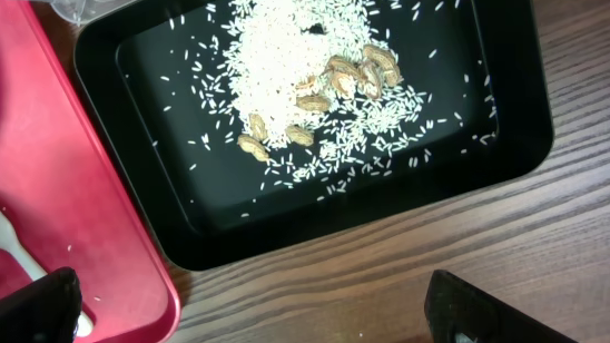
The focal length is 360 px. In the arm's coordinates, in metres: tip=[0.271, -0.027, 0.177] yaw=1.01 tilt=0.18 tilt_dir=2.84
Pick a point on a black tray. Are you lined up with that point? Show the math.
Black tray: at (193, 203)
Going straight down, the gripper lands at: (265, 139)
Gap right in the image ≈ -0.058 m
Gap up in the image ≈ -0.054 m
Image right, in the arm's axes = (cos(yaw), sin(yaw)) = (cos(1.01), sin(1.01)) = (0.532, 0.847)
Image up, in the arm's axes = (-sin(yaw), cos(yaw)) = (-0.847, 0.532)
Move = gap right × image right + gap up × image up = -0.058 × (0.532, 0.847) + (-0.054) × (-0.847, 0.532) = (0.015, -0.078) m
Target = tip + move = (0.271, -0.027) + (0.015, -0.078) = (0.286, -0.105) m
Distance to move = √(0.015² + (-0.078)²) = 0.079 m
Lined up (within 0.02 m)? 0.079 ≥ 0.02, so no
